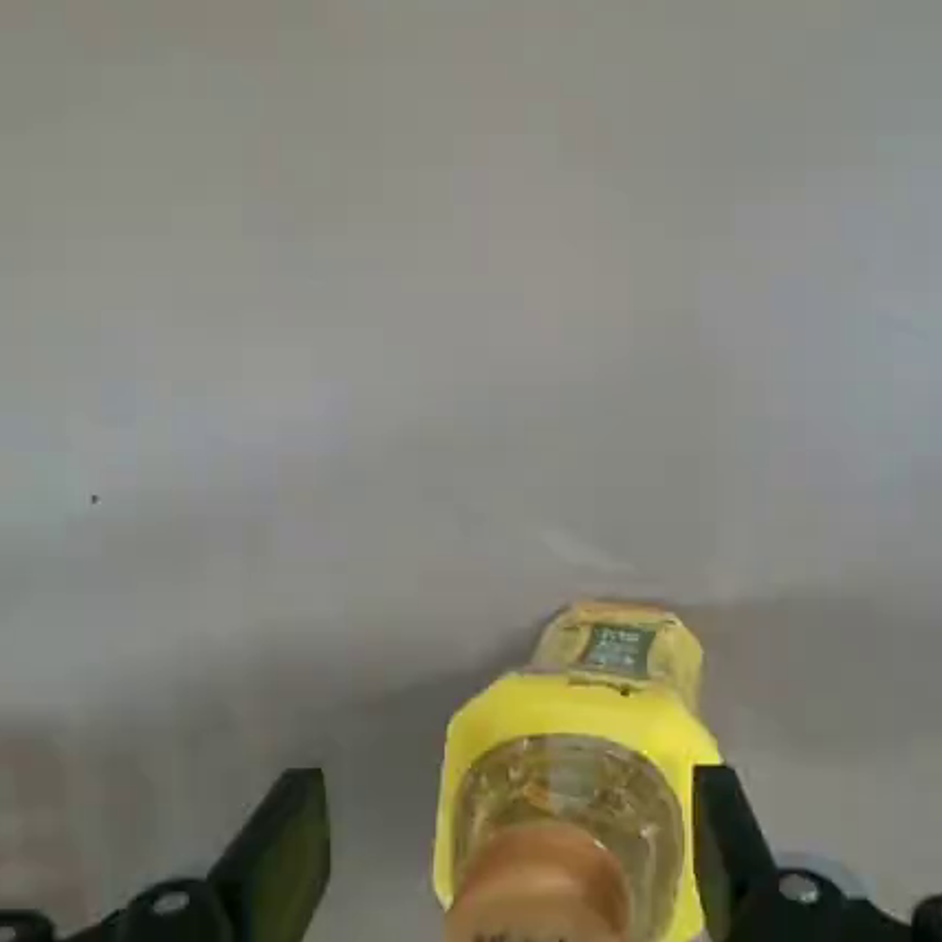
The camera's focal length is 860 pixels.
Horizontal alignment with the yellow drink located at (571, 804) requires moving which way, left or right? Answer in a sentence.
That's right.
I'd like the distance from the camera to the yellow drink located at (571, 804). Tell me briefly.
Estimated at 15.6 cm.
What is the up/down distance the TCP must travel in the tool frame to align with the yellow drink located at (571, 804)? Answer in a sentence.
You need 0.3 cm down.
